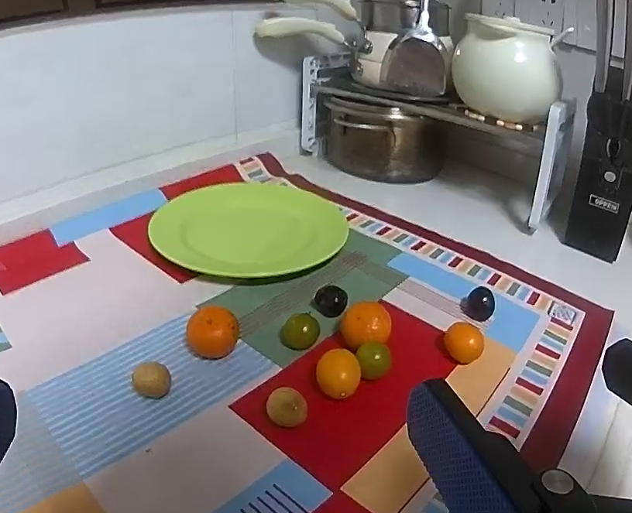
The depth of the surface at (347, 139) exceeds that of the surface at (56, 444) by four hundred twenty-three millimetres.
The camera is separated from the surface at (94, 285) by four hundred twenty-two millimetres.
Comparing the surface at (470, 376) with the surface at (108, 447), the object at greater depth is the surface at (470, 376).
